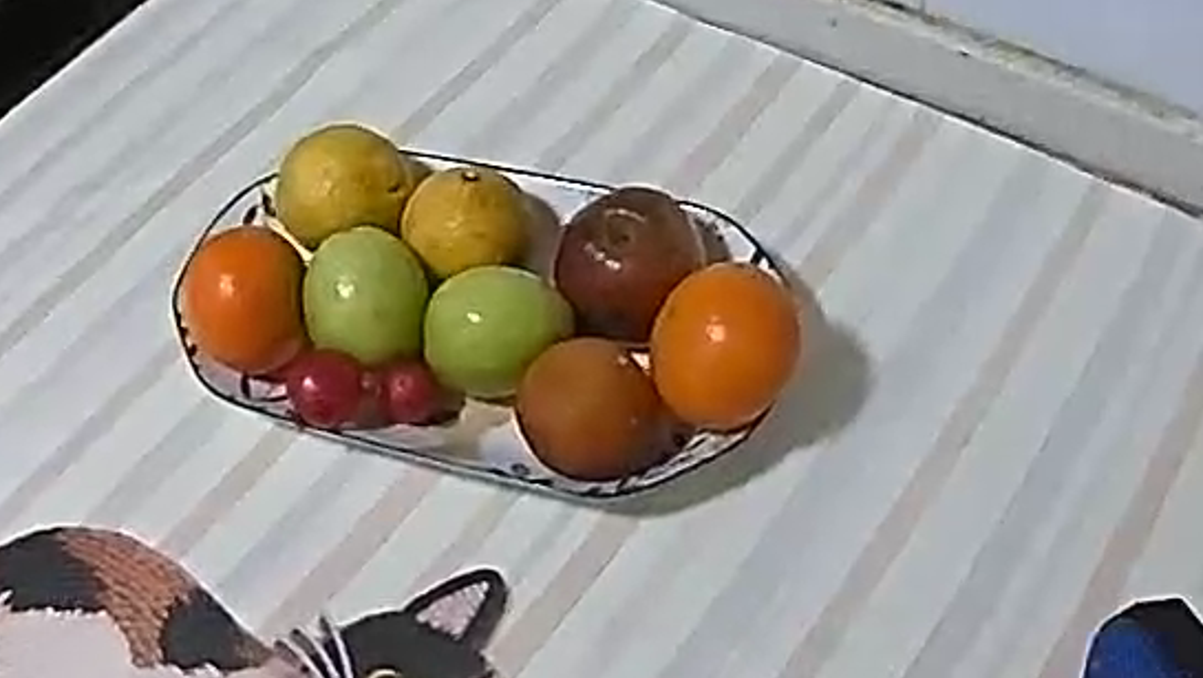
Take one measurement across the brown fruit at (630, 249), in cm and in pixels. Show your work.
Actual size ~ 6.3 cm
Edge pixels: (578, 320), (671, 196)
Size in the image = sqrt((671 - 578)**2 + (320 - 196)**2) = 155 px
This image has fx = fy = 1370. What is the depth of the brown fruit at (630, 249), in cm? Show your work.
Distance = focal length * actual size / size in the image = 1370 * 6.3 / 155 = 55.7 cm
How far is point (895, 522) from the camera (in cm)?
52.0
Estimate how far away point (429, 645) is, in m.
0.51
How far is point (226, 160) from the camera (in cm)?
71.5
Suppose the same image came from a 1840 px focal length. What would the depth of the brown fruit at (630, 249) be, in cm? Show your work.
Distance = focal length * actual size / size in the image = 1840 * 6.3 / 155 = 74.8 cm
